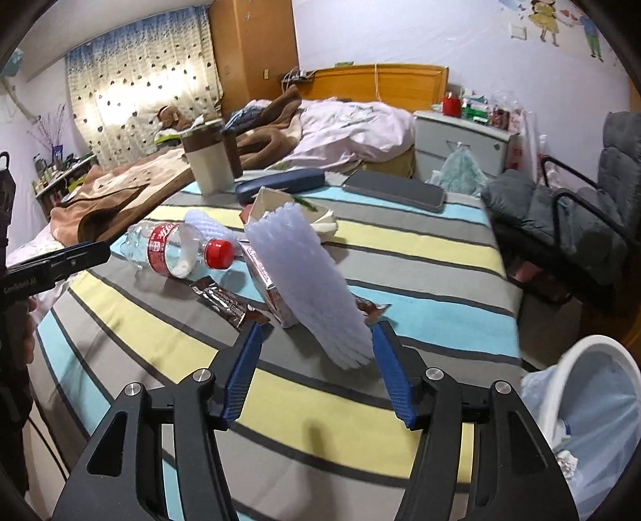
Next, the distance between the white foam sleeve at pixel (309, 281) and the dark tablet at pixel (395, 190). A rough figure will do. Roughly 27 cm.
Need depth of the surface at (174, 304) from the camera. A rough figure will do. Roughly 22 cm.
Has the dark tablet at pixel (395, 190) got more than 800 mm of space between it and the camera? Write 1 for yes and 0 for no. 0
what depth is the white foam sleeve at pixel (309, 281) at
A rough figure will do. Roughly 14 cm.
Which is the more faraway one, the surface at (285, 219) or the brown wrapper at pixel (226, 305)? The brown wrapper at pixel (226, 305).
